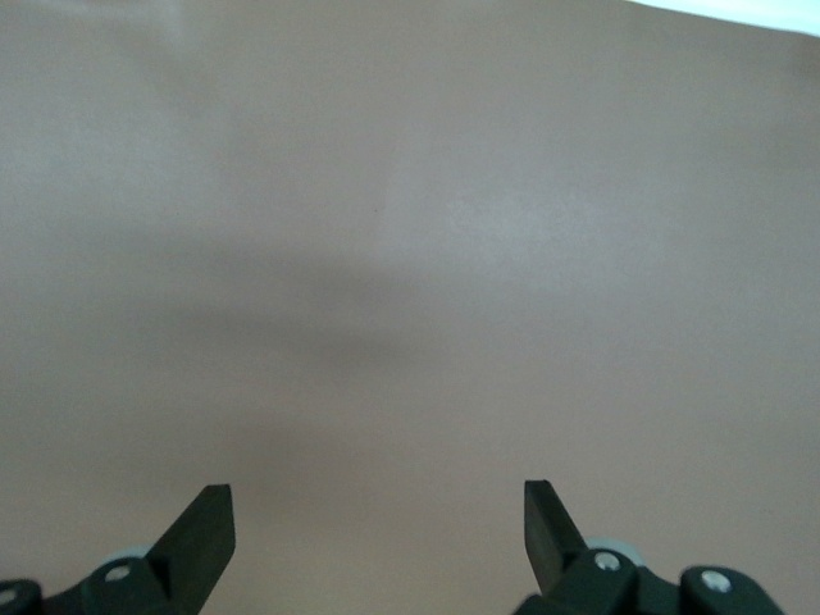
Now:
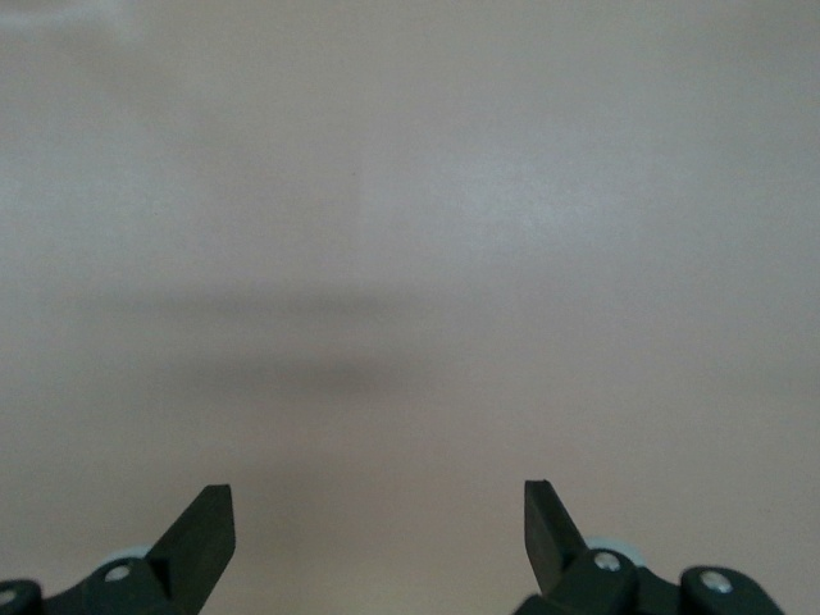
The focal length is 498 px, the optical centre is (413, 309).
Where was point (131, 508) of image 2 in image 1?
[103, 491]
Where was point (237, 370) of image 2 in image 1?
[230, 378]
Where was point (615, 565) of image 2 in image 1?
on the gripper
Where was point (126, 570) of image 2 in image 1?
on the gripper
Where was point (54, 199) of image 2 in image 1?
[82, 182]
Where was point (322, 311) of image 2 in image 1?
[322, 337]
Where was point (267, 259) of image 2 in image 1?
[278, 277]
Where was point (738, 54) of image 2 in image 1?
[762, 166]
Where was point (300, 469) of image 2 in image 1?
[274, 483]
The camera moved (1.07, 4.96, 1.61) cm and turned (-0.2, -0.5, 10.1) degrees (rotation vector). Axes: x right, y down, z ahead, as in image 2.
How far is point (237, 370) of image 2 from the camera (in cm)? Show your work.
Match in image 1: (230, 378)
Lens distortion: small
Corrected for the turn = (230, 378) rotated by (0.2, 0.5, -10.1) degrees = (250, 407)
Disparity in y = 407 - 370 = 37 px
Pixels from centre = 407 - 309 = 98 px
Depth = (focal length · move down - pixels from centre · move ahead) / disparity = (498 · 4.96 - 98 · 1.61) / 37 = (2470.08 - 157.78) / 37 = 2312.3 / 37 = 62.5 cm
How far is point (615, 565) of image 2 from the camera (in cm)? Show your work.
Match in image 1: it moves with the camera, so can't triangulate
Depth ≈ 10.2 cm
